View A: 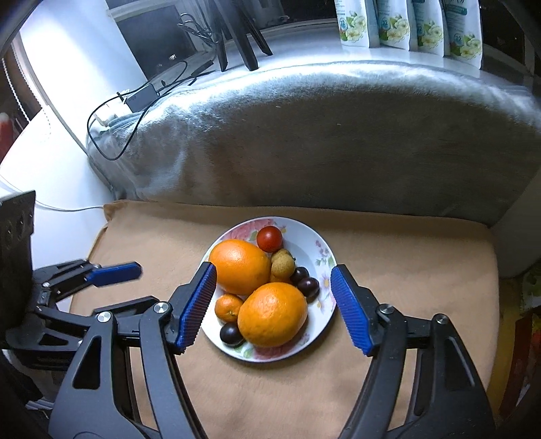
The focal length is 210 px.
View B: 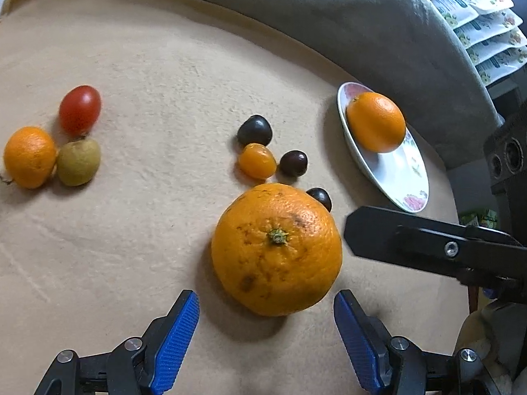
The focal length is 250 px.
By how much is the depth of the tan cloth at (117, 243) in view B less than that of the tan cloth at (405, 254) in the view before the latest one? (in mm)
89 millimeters

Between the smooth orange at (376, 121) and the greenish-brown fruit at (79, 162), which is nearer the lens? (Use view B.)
the greenish-brown fruit

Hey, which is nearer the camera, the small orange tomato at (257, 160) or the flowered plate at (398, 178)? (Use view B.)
the small orange tomato

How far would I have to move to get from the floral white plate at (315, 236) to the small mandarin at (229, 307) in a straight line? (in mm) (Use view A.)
129 millimeters

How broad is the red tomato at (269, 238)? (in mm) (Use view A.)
32 millimeters

